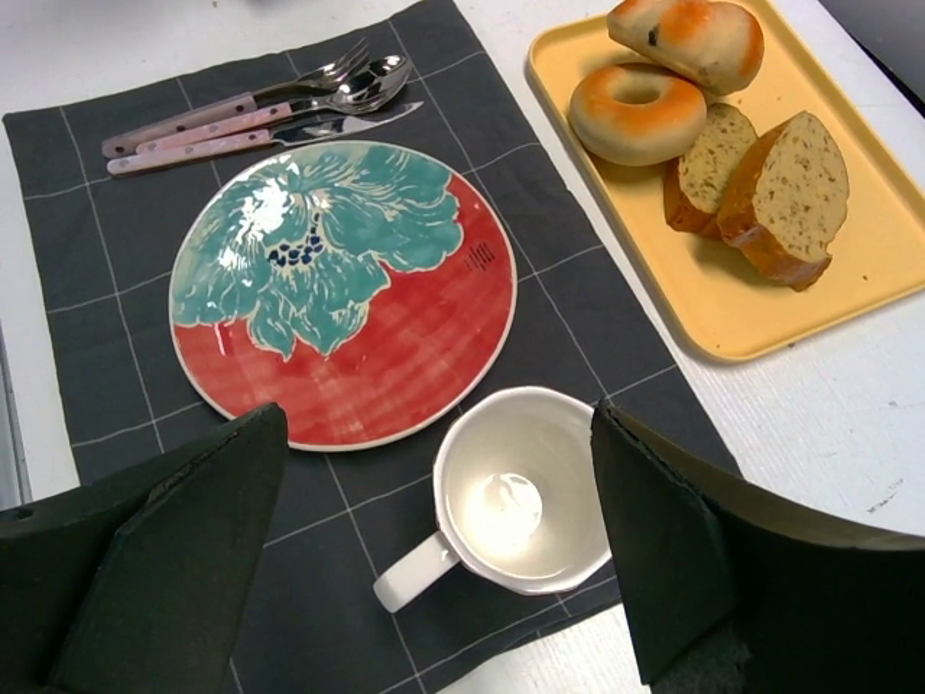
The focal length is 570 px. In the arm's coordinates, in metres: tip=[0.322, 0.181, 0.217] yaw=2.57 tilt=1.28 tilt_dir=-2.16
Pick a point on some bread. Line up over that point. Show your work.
Bread: at (782, 216)
Spot straight below the gripper: (436, 479)
Offset right in the picture ≈ 0.218 m
Offset up in the picture ≈ 0.181 m
Picture right, in the arm's axes = (cos(yaw), sin(yaw)) = (cos(2.57), sin(2.57)) = (-0.841, 0.541)
Picture up, in the arm's axes = (-sin(yaw), cos(yaw)) = (-0.541, -0.841)
Move = offset right × picture right + offset up × picture up = 0.218 × (-0.841, 0.541) + 0.181 × (-0.541, -0.841) = (-0.281, -0.034) m
New position = tip + move = (0.322, 0.181) + (-0.281, -0.034) = (0.041, 0.147) m
Distance to move = √((-0.281)² + (-0.034)²) = 0.283 m
Lined up before the move (within 0.02 m)? 0.283 ≥ 0.02, so no
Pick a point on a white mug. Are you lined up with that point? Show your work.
White mug: at (515, 490)
Spot straight below the gripper: (436, 479)
Offset right in the picture ≈ 0.046 m
Offset up in the picture ≈ 0.012 m
Picture right, in the arm's axes = (cos(yaw), sin(yaw)) = (cos(2.57), sin(2.57)) = (-0.841, 0.541)
Picture up, in the arm's axes = (-sin(yaw), cos(yaw)) = (-0.541, -0.841)
Move = offset right × picture right + offset up × picture up = 0.046 × (-0.841, 0.541) + 0.012 × (-0.541, -0.841) = (-0.045, 0.015) m
New position = tip + move = (0.322, 0.181) + (-0.045, 0.015) = (0.277, 0.196) m
Distance to move = √((-0.045)² + 0.015²) = 0.047 m
Lined up (within 0.02 m)? 0.047 ≥ 0.02, so no
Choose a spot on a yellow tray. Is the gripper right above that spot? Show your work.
Yellow tray: at (733, 314)
Spot straight below the gripper: (436, 479)
Offset right in the picture ≈ 0.201 m
Offset up in the picture ≈ 0.134 m
Picture right, in the arm's axes = (cos(yaw), sin(yaw)) = (cos(2.57), sin(2.57)) = (-0.841, 0.541)
Picture up, in the arm's axes = (-sin(yaw), cos(yaw)) = (-0.541, -0.841)
Move = offset right × picture right + offset up × picture up = 0.201 × (-0.841, 0.541) + 0.134 × (-0.541, -0.841) = (-0.242, -0.004) m
New position = tip + move = (0.322, 0.181) + (-0.242, -0.004) = (0.080, 0.177) m
Distance to move = √((-0.242)² + (-0.004)²) = 0.242 m
Lined up (within 0.02 m)? 0.242 ≥ 0.02, so no
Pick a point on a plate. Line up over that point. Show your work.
Plate: at (344, 275)
Spot straight below the gripper: (436, 479)
Offset right in the picture ≈ -0.065 m
Offset up in the picture ≈ 0.152 m
Picture right, in the arm's axes = (cos(yaw), sin(yaw)) = (cos(2.57), sin(2.57)) = (-0.841, 0.541)
Picture up, in the arm's axes = (-sin(yaw), cos(yaw)) = (-0.541, -0.841)
Move = offset right × picture right + offset up × picture up = -0.065 × (-0.841, 0.541) + 0.152 × (-0.541, -0.841) = (-0.028, -0.163) m
New position = tip + move = (0.322, 0.181) + (-0.028, -0.163) = (0.294, 0.018) m
Distance to move = √((-0.028)² + (-0.163)²) = 0.165 m
Lined up before the move (within 0.02 m)? 0.165 ≥ 0.02, so no
